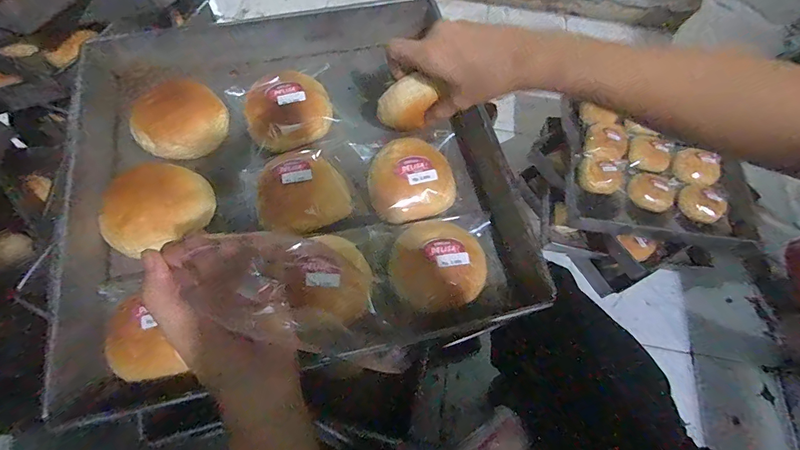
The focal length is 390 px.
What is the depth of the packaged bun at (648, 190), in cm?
90.7
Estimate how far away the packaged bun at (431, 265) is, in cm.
37.1
